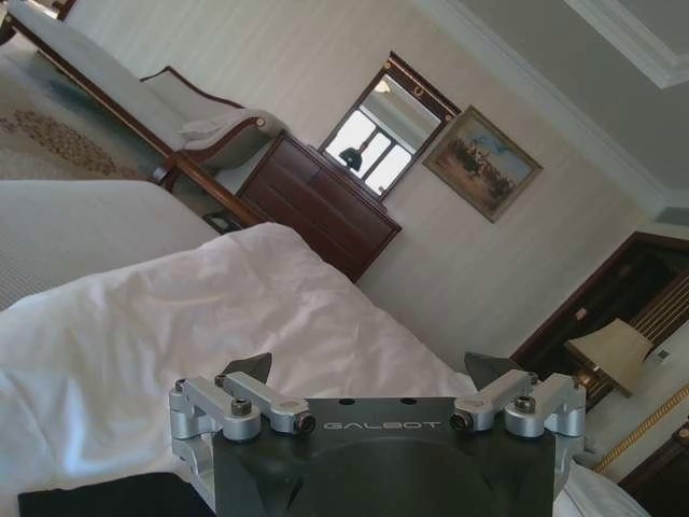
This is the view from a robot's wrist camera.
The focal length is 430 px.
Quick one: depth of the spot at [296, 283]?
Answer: 132.7 centimeters
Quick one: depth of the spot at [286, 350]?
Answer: 89.0 centimeters
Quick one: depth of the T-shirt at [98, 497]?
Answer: 40.4 centimeters
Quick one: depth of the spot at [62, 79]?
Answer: 335.7 centimeters
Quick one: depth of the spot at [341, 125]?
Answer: 353.5 centimeters
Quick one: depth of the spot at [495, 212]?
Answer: 364.7 centimeters
